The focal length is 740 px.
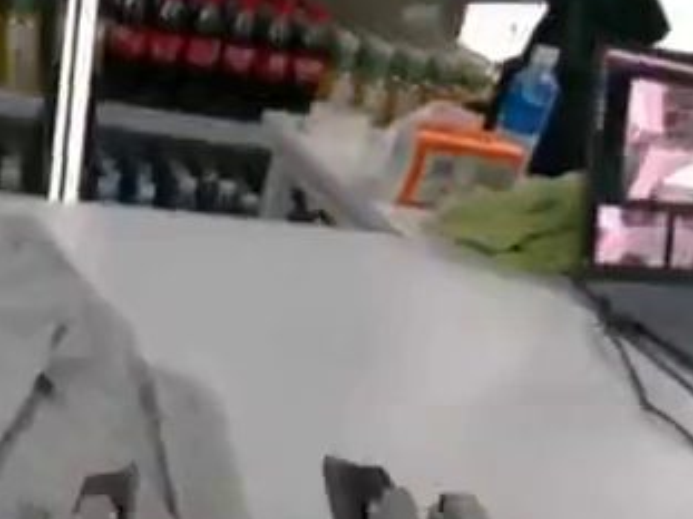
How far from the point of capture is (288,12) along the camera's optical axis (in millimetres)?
1491

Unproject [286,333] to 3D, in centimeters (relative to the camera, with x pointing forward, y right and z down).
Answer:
(53.0, -4.4, 5.3)

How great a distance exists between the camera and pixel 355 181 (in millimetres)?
1029

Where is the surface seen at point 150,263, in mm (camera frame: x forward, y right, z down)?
(580, -158, 3)

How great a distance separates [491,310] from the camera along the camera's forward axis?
2.251 feet

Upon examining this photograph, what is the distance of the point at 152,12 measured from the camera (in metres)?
1.363

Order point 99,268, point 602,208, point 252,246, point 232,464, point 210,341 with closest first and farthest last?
point 232,464
point 210,341
point 99,268
point 252,246
point 602,208

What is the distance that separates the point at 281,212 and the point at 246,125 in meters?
0.200

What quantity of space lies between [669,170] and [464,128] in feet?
0.856

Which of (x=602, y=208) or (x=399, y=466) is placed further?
(x=602, y=208)

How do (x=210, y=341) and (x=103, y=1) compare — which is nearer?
(x=210, y=341)

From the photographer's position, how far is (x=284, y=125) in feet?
4.094

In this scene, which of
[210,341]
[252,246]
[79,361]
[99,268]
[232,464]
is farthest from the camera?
[252,246]

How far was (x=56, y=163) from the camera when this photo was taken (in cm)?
124.5

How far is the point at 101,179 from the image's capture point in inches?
56.02

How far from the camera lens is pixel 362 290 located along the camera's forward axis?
650 mm

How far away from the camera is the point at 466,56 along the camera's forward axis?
1691mm

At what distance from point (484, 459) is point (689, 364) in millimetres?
312

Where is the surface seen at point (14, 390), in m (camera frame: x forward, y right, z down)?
(0.372, -0.179, 0.070)

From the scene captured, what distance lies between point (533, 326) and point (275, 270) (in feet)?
0.762

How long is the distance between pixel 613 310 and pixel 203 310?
404mm

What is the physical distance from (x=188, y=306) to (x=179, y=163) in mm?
1101

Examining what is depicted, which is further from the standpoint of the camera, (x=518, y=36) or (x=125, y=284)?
(x=518, y=36)
